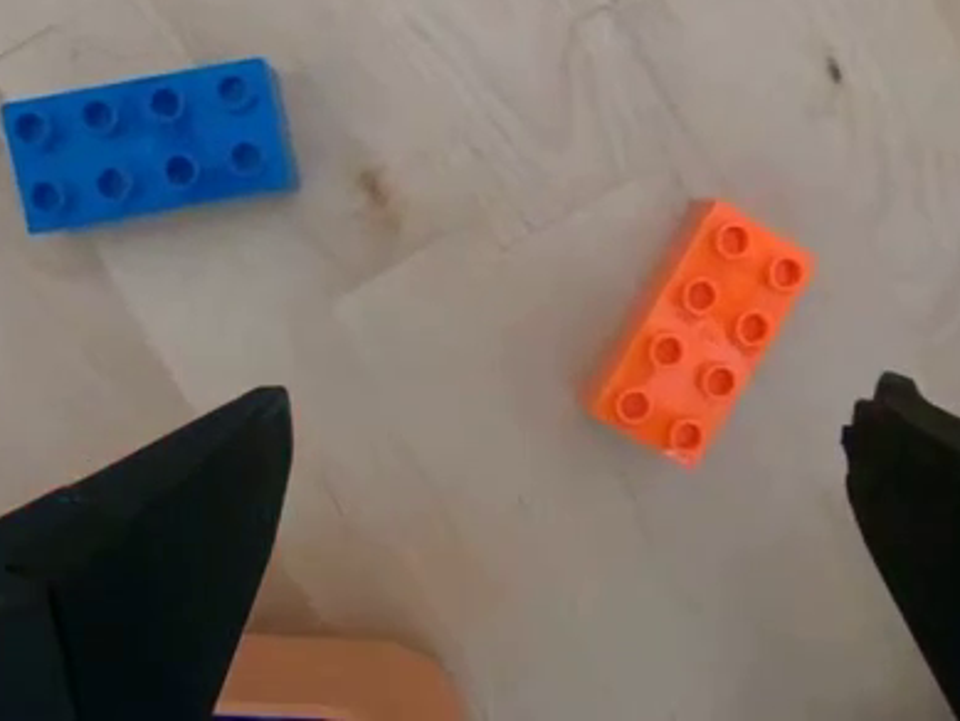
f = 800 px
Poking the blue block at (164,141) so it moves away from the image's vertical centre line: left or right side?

Right

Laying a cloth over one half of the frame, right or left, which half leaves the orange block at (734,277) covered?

Right

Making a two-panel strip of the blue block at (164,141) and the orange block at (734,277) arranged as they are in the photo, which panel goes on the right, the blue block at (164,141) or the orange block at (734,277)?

The orange block

